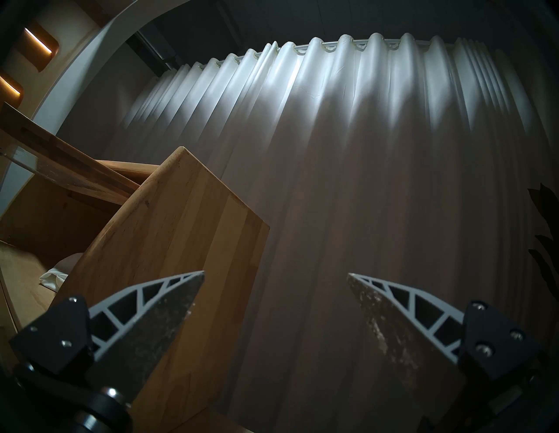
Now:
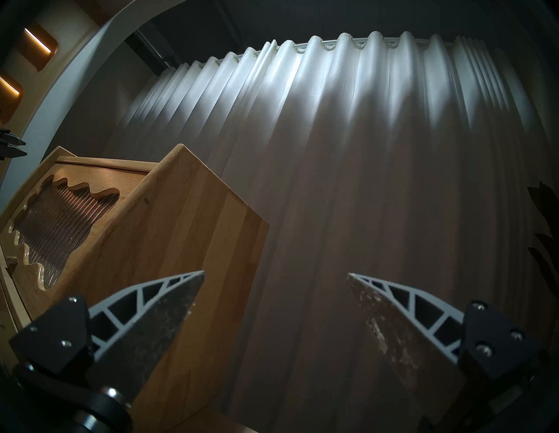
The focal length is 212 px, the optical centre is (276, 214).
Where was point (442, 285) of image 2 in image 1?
[443, 287]
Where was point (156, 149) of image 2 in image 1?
[156, 152]
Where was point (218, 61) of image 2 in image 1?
[219, 63]
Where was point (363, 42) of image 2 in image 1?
[364, 44]
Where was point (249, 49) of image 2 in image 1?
[250, 50]
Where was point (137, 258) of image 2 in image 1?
[137, 261]
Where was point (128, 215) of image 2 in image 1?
[129, 218]
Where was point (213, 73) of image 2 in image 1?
[214, 74]
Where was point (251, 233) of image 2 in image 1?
[252, 235]
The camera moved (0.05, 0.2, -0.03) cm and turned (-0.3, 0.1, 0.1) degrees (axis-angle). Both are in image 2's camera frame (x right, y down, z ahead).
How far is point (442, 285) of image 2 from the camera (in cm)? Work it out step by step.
In image 1: (443, 287)
Lens distortion: too large to triangulate
Depth ≈ 71.7 cm
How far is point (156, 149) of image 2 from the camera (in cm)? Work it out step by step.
In image 1: (156, 152)
Lens distortion: too large to triangulate
Depth ≈ 166.2 cm
